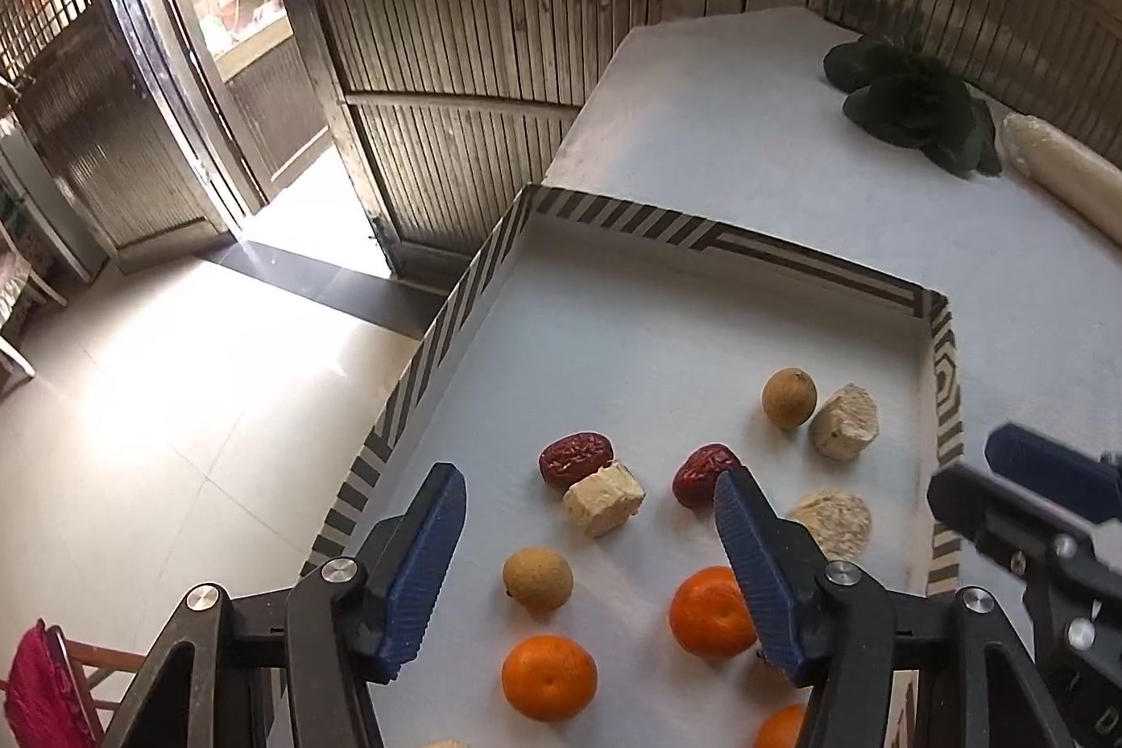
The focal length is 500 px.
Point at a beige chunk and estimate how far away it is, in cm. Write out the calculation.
Pixel: (605, 498)
Endpoints: (574, 520), (635, 480)
Apparent span = sqrt((635 - 574)^2 + (520 - 480)^2) = 73 px
Real span ≈ 2.6 cm
Depth = focal length * real span / apparent span = 500 * 2.6 / 73 = 17.8 cm
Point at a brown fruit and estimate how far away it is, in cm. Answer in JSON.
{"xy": [788, 396], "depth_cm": 19.3}
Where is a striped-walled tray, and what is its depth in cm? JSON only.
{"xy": [632, 218], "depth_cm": 23.8}
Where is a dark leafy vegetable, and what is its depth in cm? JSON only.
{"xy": [905, 95], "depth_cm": 31.6}
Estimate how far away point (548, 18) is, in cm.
59.3
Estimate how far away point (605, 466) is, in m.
0.185
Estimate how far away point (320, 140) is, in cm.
167.2
